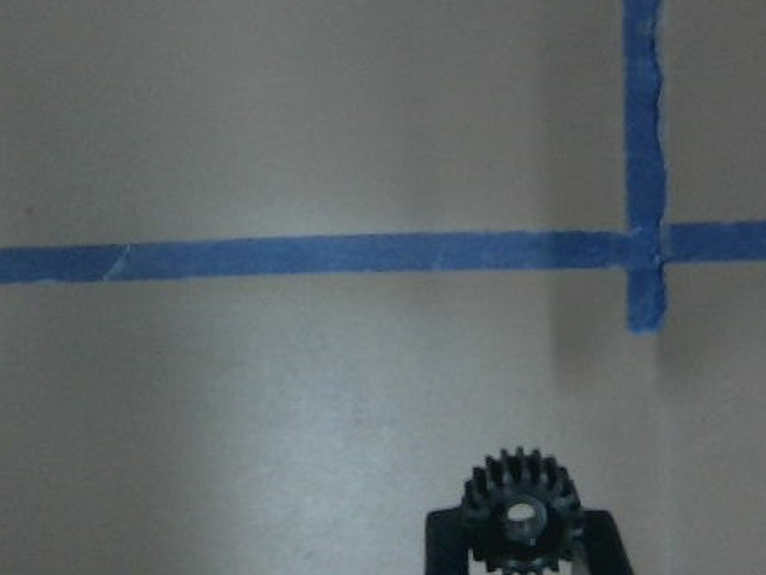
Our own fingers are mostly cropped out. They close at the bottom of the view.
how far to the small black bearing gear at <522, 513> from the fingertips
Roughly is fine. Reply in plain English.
From the end effector fingertips to the small black bearing gear at <522, 513> it is 1 centimetre.
